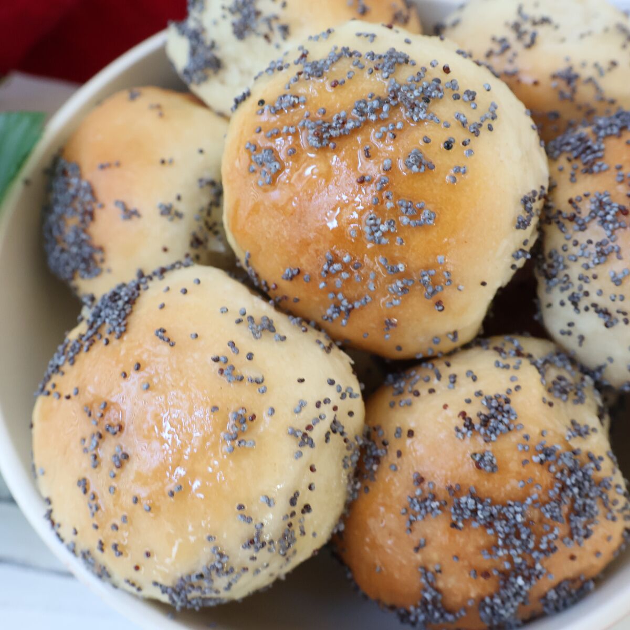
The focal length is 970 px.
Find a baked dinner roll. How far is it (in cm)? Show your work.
Position in the image: (194, 439)
Edges: (184, 268), (204, 605)
Size in the image = sqrt((204 - 184)**2 + (605 - 268)**2) = 338 px
Actual size ~ 5.5 cm
Distance = focal length * actual size / size in the image = 970 * 5.5 / 338 = 15.8 cm
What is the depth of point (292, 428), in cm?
15.6
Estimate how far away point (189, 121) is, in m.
0.192
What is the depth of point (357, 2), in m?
0.182
